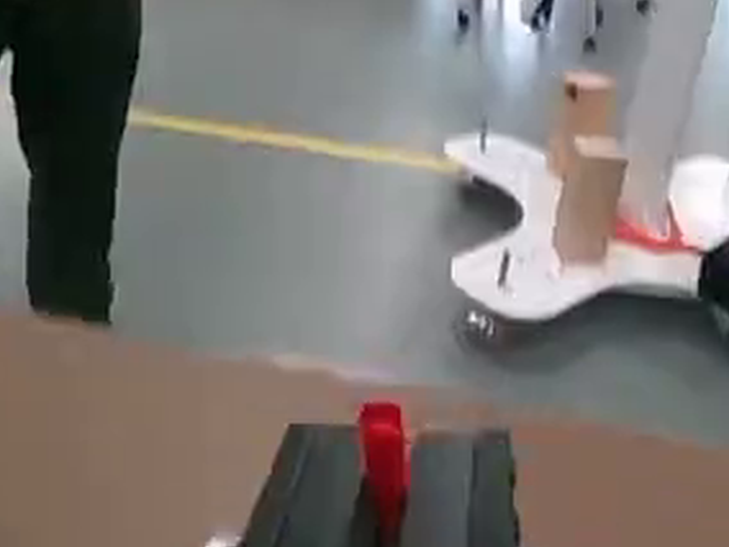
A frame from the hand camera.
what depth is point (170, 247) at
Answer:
219.3 centimeters
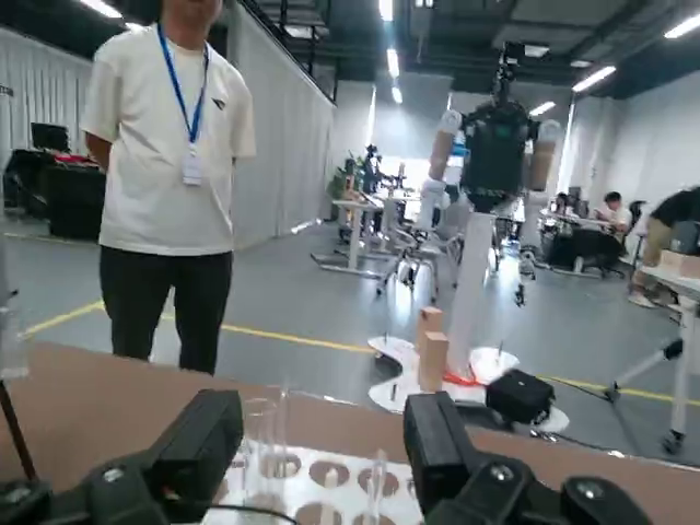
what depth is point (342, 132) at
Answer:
712.8 centimeters
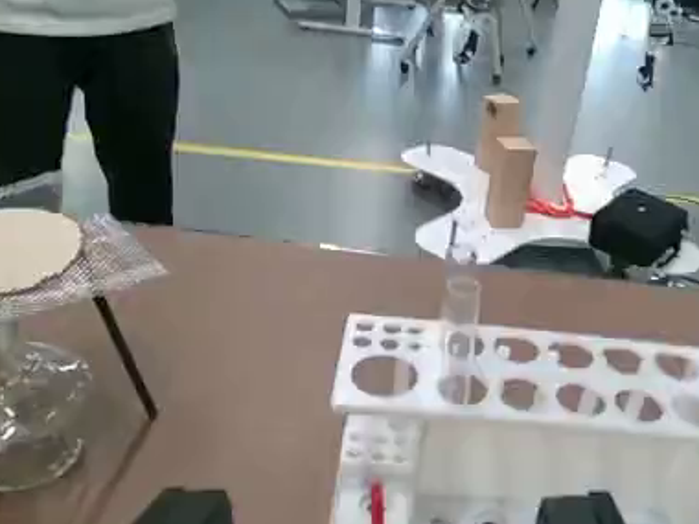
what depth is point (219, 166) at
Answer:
263.6 centimeters
